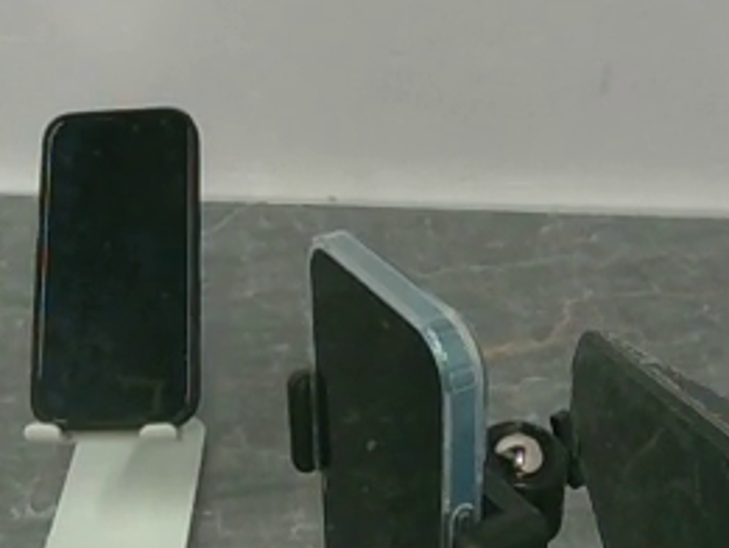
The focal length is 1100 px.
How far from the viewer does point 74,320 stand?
488 mm

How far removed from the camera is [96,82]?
0.769 meters

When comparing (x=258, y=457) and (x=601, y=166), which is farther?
(x=601, y=166)

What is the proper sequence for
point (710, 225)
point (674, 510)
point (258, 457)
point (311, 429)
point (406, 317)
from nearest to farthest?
point (674, 510), point (406, 317), point (311, 429), point (258, 457), point (710, 225)

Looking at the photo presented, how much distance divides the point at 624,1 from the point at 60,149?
15.30 inches

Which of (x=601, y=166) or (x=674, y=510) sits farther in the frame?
(x=601, y=166)

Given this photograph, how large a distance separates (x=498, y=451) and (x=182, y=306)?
0.221 meters

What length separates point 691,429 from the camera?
0.112 meters

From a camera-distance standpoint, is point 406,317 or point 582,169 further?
point 582,169

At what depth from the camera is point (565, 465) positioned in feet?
1.039

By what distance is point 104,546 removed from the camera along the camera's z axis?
507mm

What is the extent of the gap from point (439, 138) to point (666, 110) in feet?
0.501

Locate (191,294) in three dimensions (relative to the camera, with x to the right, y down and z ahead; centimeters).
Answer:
(-7.8, 0.9, 48.9)

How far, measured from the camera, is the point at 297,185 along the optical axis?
0.803 meters

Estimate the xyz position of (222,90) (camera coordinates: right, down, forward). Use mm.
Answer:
(-101, -130, 766)

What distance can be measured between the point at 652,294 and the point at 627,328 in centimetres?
3.8

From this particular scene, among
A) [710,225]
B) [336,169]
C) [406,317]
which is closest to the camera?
[406,317]

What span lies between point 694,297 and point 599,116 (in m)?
0.151

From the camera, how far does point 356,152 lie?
0.784 meters

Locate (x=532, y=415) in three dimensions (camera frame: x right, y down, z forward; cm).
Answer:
(8.7, 7.3, 58.9)

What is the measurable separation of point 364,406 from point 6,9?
21.96 inches

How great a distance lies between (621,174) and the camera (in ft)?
2.553

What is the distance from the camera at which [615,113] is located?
29.63 inches
